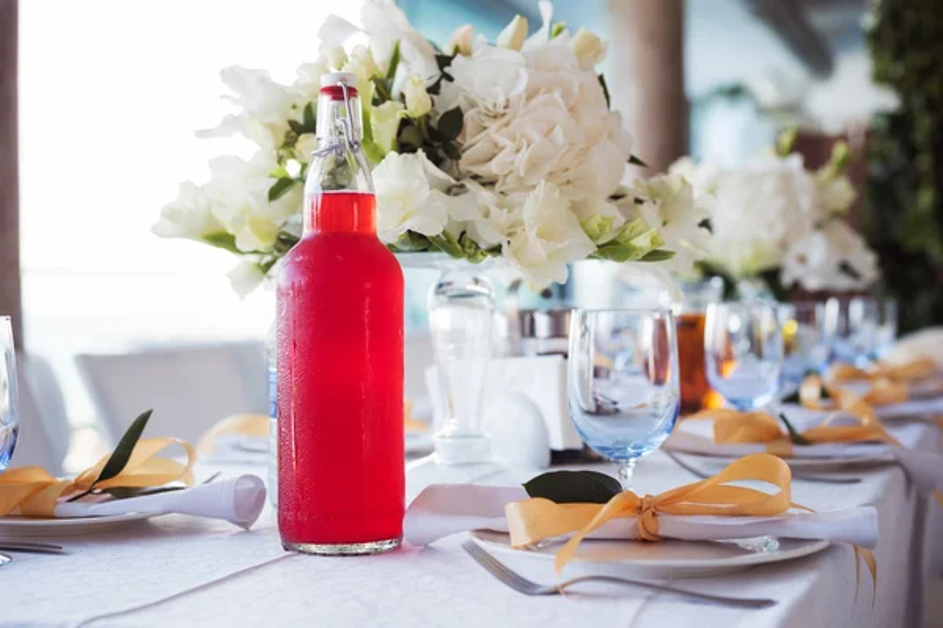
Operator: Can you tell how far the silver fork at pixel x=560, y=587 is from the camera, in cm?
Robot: 103.5
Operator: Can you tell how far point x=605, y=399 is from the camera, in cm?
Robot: 125.5
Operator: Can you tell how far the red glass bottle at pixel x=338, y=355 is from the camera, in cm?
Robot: 114.9
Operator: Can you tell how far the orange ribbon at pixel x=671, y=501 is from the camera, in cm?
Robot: 114.4
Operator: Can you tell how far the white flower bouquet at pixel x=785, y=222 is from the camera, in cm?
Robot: 251.1
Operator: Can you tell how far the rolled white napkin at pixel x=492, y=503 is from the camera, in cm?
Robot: 119.7
